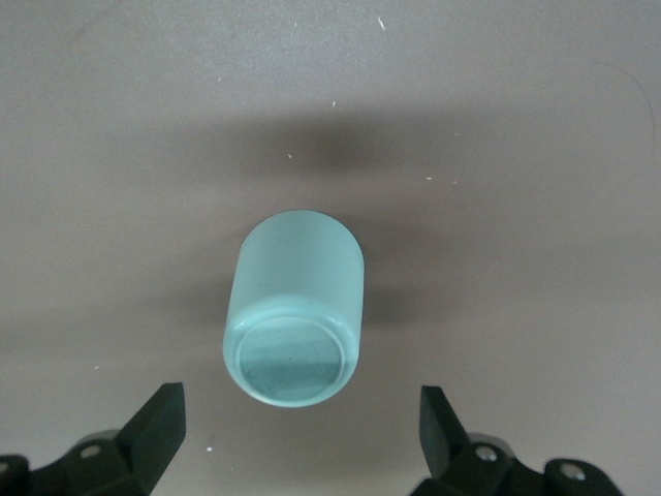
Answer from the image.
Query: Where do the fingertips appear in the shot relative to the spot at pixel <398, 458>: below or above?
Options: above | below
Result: above
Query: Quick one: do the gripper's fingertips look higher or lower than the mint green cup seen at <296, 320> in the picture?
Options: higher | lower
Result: lower
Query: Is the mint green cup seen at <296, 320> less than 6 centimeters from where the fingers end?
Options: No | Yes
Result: Yes
